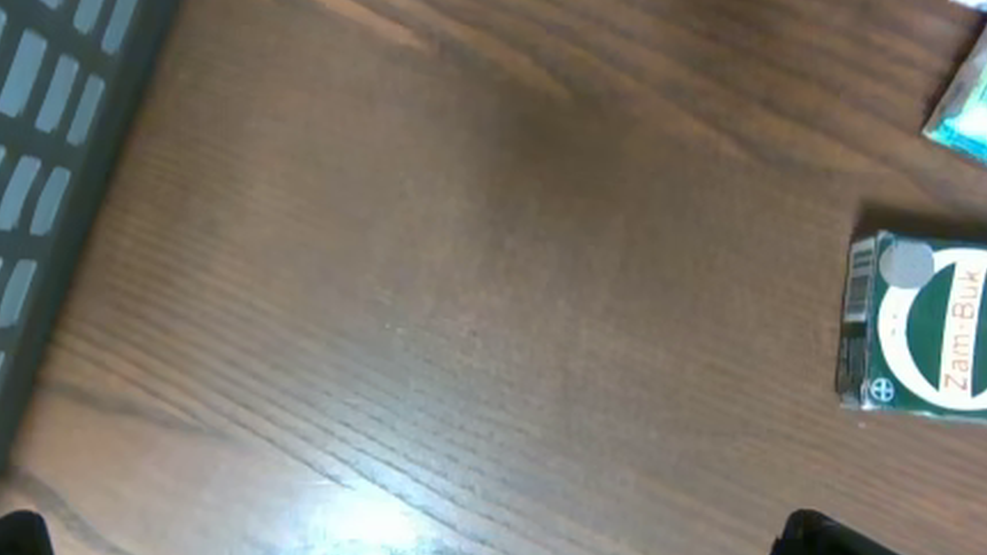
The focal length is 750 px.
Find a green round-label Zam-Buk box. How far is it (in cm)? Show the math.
Position in the image: (953, 303)
Opposite edges: (943, 419), (964, 244)
Apparent size = sqrt((964 - 943)^2 + (419 - 244)^2) = 176 px
Actual size: about 6.1 cm
Depth = focal length * actual size / apparent size = 750 * 6.1 / 176 = 26.0 cm
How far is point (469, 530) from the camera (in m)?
0.30
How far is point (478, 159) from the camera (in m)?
0.30
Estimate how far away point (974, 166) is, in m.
0.28
